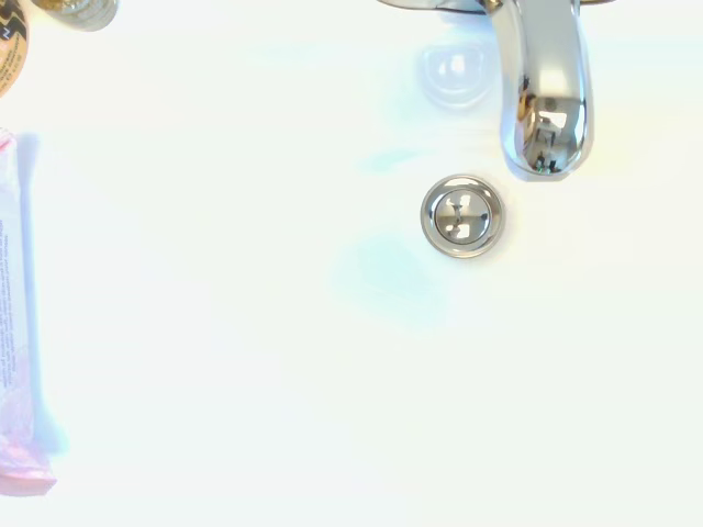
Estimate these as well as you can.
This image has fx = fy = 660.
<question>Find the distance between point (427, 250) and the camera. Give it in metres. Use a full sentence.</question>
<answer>Measured from the camera, point (427, 250) is 0.292 metres away.</answer>
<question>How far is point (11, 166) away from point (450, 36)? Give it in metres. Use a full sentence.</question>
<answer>The actual distance between point (11, 166) and point (450, 36) is close to 0.208 metres.</answer>
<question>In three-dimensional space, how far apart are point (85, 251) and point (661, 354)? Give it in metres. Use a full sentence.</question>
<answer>In the real scene, point (85, 251) and point (661, 354) are separated by 0.259 metres, point to point.</answer>
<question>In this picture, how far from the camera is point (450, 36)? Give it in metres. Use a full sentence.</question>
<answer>In camera coordinates, point (450, 36) has a depth of 0.297 metres.</answer>
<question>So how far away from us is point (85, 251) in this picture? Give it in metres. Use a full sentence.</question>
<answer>The estimated depth of point (85, 251) from the camera is 0.301 metres.</answer>
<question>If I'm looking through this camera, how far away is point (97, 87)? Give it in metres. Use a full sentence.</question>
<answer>Seen from the camera, point (97, 87) lies at a depth of 0.304 metres.</answer>
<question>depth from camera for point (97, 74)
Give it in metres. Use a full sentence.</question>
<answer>The estimated depth of point (97, 74) from the camera is 0.305 metres.</answer>
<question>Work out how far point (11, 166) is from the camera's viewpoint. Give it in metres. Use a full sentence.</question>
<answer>The depth of point (11, 166) is 0.303 metres.</answer>
